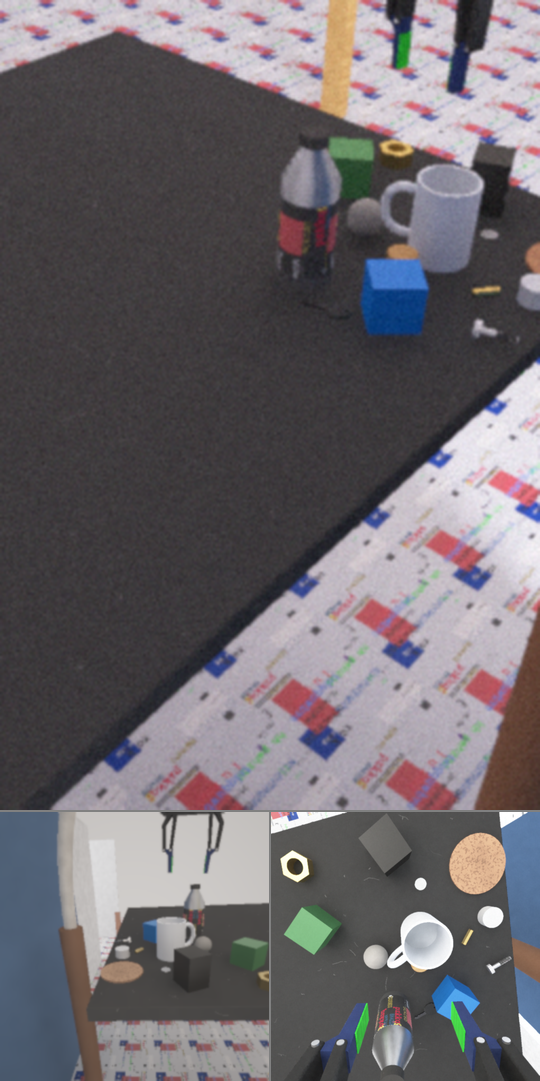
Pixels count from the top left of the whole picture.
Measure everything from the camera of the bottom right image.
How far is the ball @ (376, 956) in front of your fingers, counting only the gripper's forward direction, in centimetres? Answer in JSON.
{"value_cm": 15.7}
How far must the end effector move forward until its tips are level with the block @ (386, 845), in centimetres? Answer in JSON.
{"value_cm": 12.6}
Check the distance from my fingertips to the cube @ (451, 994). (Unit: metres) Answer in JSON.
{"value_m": 0.183}
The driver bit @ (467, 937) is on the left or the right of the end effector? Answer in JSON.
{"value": "right"}
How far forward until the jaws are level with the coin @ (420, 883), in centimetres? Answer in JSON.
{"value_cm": 19.6}
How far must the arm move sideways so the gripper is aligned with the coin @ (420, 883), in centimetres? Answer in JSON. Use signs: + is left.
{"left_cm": -2.1}
